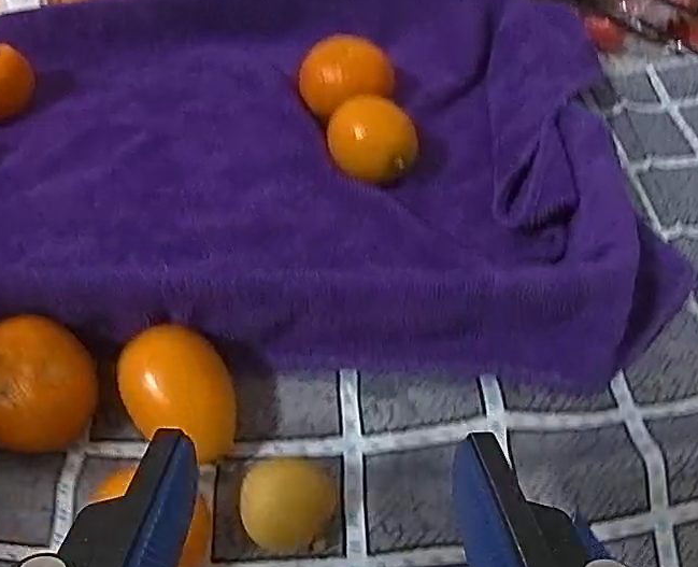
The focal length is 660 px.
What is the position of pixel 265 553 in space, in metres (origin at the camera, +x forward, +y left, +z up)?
(0.166, 0.022, -0.072)

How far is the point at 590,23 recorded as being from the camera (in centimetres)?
32.2

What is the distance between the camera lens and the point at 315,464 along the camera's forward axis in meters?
0.185

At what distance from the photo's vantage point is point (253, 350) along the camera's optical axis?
19.6 centimetres

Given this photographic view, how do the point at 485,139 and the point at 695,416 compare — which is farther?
the point at 485,139

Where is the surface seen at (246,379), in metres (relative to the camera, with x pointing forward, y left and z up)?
(0.203, 0.032, -0.030)

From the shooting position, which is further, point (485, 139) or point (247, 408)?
point (485, 139)

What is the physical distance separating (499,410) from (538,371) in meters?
0.017

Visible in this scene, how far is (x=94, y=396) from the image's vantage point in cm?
18.6

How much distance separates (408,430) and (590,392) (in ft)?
0.187

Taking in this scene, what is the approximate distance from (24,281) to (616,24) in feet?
1.026

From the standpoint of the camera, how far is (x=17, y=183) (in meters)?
0.267

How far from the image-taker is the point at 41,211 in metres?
0.254

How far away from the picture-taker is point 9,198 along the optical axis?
10.25 inches

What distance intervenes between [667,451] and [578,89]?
0.144 meters

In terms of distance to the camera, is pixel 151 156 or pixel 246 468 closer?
pixel 246 468

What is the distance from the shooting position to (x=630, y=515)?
0.528 ft
